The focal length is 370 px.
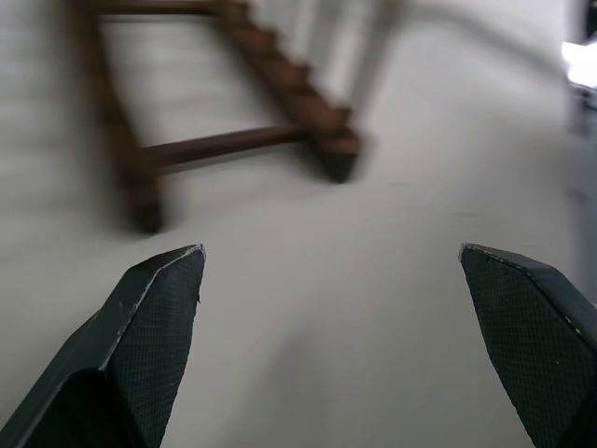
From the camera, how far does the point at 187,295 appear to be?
0.089 m

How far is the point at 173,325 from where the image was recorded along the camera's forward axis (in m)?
0.079

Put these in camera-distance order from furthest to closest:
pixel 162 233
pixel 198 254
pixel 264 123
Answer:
pixel 264 123 > pixel 162 233 > pixel 198 254

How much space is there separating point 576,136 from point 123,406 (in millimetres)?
347

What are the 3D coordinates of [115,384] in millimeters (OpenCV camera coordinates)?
(-29, 25, 57)

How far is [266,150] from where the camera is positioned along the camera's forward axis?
19.6 cm

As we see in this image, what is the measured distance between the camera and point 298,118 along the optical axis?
202 mm

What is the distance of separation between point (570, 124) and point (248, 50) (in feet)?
0.852

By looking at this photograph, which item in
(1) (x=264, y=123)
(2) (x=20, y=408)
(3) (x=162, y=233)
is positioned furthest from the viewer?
(1) (x=264, y=123)

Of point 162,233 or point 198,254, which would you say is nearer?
point 198,254

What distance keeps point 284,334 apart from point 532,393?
0.076 m

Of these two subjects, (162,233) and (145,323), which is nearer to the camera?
(145,323)

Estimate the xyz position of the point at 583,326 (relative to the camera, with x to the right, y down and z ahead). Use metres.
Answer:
(0.047, 0.017, 0.060)

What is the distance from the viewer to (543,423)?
68mm

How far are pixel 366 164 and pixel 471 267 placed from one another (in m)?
0.117

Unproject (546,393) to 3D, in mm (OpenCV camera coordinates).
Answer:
(45, 31, 67)

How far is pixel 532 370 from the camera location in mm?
71

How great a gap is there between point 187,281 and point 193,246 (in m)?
0.010

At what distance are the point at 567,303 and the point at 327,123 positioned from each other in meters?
0.145

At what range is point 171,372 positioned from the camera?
3.02 inches

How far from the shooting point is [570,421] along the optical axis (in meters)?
0.061

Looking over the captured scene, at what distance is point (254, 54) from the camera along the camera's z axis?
0.233 meters

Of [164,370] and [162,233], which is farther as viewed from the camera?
[162,233]
